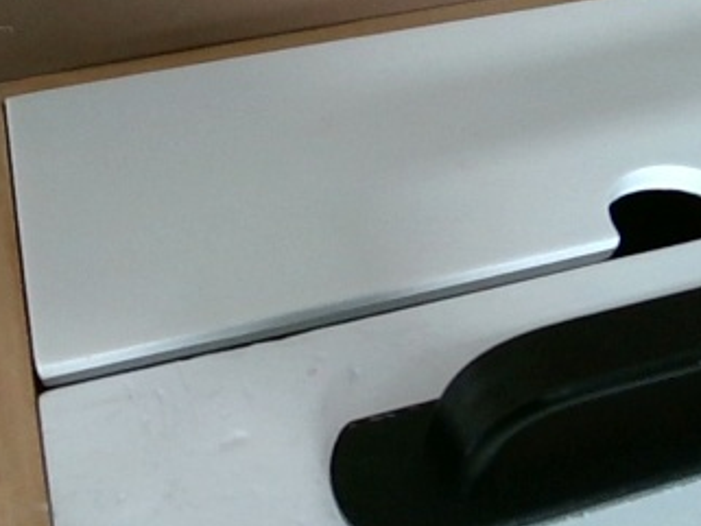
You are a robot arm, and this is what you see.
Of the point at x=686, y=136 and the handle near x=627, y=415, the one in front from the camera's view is the handle near x=627, y=415.
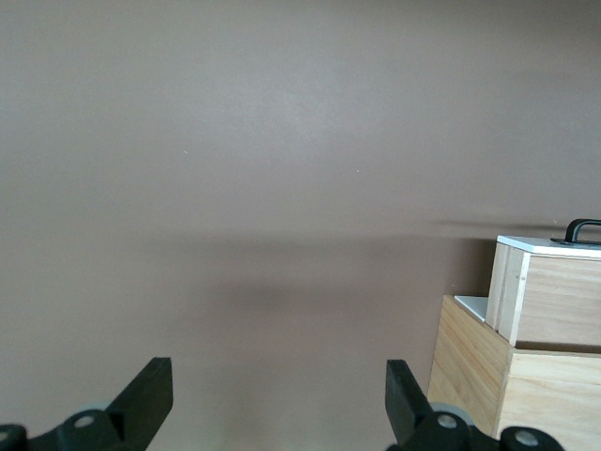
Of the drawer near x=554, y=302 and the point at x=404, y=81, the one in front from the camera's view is the drawer near x=554, y=302.
